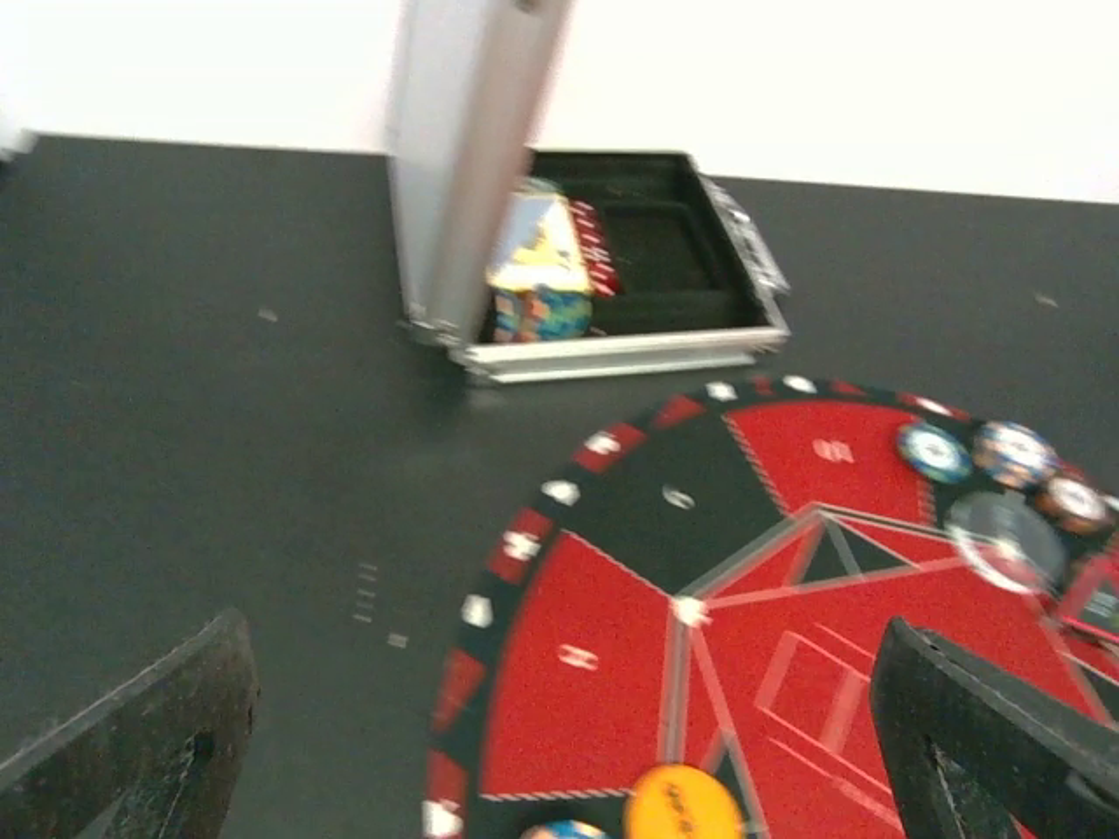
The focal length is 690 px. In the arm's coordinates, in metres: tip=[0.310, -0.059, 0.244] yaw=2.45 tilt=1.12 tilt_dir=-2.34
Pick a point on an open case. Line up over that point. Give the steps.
Open case: pixel (614, 298)
Going straight down, the gripper lands: below the picture
Offset right in the picture ≈ 0.061 m
Offset up in the picture ≈ 0.312 m
Picture right, in the arm's axes = (cos(yaw), sin(yaw)) = (cos(2.45), sin(2.45)) = (-0.770, 0.638)
Picture up, in the arm's axes = (-sin(yaw), cos(yaw)) = (-0.638, -0.770)
Move = offset right × picture right + offset up × picture up = 0.061 × (-0.770, 0.638) + 0.312 × (-0.638, -0.770) = (-0.246, -0.201) m
Goal = tip + move = (0.310, -0.059) + (-0.246, -0.201) = (0.064, -0.260) m
Distance to move = √((-0.246)² + (-0.201)²) = 0.318 m
Lined up to begin with (within 0.02 m)? 0.318 ≥ 0.02, so no
